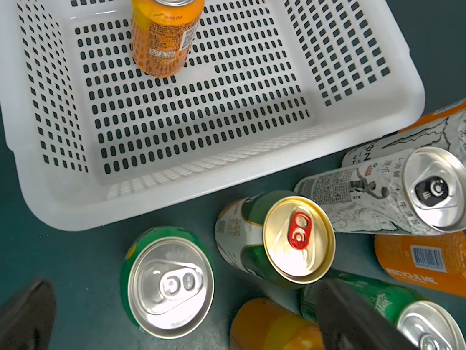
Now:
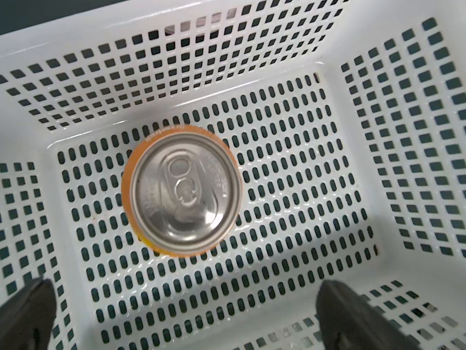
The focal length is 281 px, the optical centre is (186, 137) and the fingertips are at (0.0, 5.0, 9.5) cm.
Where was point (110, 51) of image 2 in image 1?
out of view
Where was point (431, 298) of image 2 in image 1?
[341, 122]
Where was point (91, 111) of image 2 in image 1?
out of view
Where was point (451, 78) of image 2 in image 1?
out of view
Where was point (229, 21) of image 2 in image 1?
out of view
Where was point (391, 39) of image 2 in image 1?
out of view
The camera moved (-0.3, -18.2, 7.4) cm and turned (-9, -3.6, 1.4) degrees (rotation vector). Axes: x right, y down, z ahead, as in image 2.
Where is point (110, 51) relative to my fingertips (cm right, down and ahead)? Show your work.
In image 1: out of view, so can't triangulate
Estimated depth ≈ 17.4 cm
Right of the camera ≈ -4.7 cm
Down from the camera ≈ -5.0 cm
From the fingertips = (right, down, depth) − fingertips = (-4.7, -5.0, 17.4) − (0.0, 5.0, 9.5) = (-4.7, -10.0, 7.9) cm
Between the fingers? no
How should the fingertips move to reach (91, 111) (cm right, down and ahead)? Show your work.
In image 1: out of view, so can't triangulate
Estimated depth ≈ 22.3 cm
Right of the camera ≈ -7.5 cm
Down from the camera ≈ -1.9 cm
From the fingertips = (right, down, depth) − fingertips = (-7.5, -1.9, 22.3) − (0.0, 5.0, 9.5) = (-7.5, -6.9, 12.8) cm
Between the fingers? no
